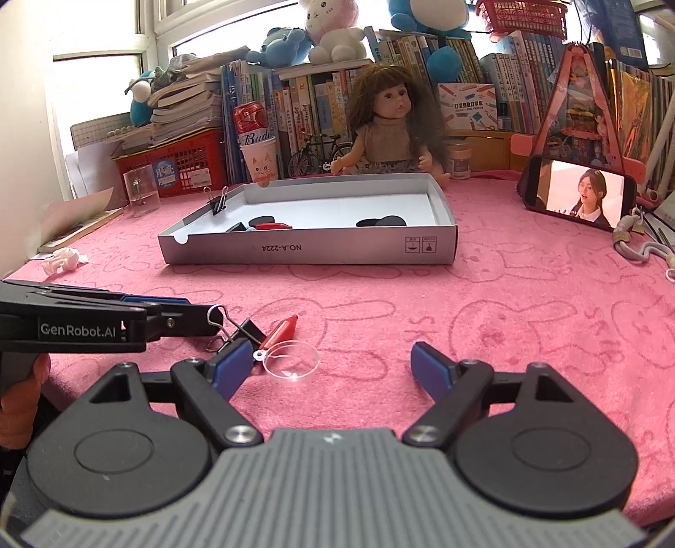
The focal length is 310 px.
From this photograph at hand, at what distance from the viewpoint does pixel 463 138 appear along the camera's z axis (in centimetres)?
54.3

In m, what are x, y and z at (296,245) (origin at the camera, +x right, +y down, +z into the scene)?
(-0.032, -0.020, 0.276)

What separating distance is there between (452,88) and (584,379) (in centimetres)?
57.5

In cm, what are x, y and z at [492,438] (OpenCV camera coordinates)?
(3.2, 3.4, 5.0)

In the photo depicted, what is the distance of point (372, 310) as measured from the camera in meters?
0.216

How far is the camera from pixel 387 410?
14.1cm

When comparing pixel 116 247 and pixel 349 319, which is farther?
pixel 116 247

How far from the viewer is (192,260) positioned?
1.011 feet

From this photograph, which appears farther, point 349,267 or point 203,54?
point 203,54

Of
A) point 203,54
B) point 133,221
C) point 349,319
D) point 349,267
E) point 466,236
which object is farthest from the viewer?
point 203,54

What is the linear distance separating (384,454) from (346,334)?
146mm

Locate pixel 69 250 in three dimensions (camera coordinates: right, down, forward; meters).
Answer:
(-0.402, -0.028, 0.354)

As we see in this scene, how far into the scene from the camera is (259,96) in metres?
0.626

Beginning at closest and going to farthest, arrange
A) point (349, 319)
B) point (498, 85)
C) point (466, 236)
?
point (349, 319), point (466, 236), point (498, 85)

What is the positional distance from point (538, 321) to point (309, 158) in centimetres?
58.4

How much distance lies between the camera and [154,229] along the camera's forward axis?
0.463 m

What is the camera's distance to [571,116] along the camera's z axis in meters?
0.306

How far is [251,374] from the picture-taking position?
171 mm

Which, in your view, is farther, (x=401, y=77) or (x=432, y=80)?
(x=432, y=80)

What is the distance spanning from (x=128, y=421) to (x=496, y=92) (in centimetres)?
70.0

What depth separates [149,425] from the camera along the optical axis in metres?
0.052

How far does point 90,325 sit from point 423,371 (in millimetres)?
137

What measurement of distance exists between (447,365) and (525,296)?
0.147 meters
